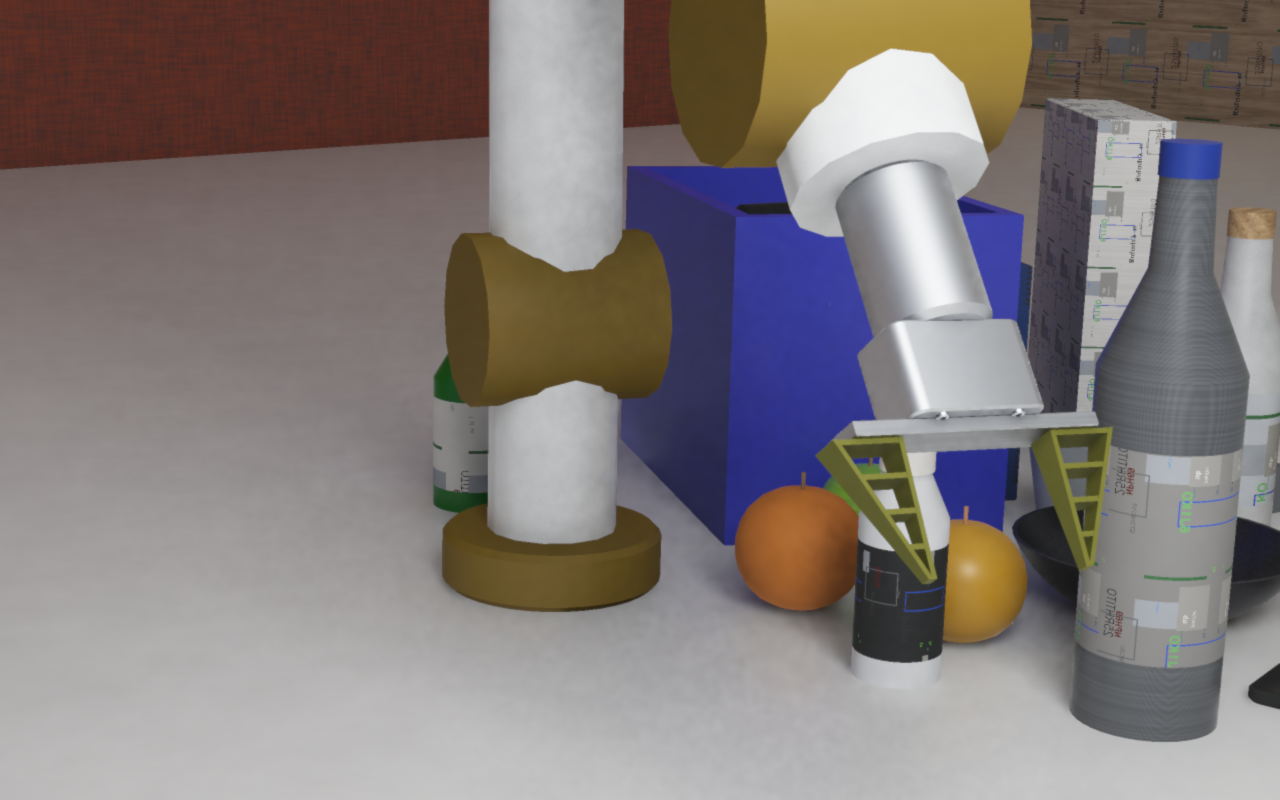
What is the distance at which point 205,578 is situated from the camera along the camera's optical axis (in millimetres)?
1250

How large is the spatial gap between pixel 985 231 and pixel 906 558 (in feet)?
2.175

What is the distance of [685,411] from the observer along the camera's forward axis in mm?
1433

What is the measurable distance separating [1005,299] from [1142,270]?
0.147m

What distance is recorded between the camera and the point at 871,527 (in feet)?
3.556

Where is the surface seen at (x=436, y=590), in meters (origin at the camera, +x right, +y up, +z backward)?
(-0.125, -0.117, -1.239)

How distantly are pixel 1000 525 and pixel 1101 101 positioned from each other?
1.315ft

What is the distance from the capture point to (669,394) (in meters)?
1.476

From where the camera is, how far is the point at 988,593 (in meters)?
1.135

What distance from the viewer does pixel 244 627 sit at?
1.164 m

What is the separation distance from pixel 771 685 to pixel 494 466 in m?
0.240

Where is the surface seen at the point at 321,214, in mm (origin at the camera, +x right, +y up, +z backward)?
(-457, 266, -2900)

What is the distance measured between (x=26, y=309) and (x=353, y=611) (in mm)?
1059

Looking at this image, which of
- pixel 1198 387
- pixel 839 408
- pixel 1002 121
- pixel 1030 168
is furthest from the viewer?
pixel 1030 168

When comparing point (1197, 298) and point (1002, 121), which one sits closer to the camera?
point (1002, 121)

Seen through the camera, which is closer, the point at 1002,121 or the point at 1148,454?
the point at 1002,121

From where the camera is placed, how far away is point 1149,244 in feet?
4.731

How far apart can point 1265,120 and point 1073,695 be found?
4.053m

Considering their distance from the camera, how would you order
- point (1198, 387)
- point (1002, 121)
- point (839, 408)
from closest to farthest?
point (1002, 121) → point (1198, 387) → point (839, 408)

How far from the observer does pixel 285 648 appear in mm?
1131

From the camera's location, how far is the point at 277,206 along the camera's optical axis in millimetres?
2973

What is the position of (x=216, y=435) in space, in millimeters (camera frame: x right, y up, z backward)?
(-337, -28, -1607)
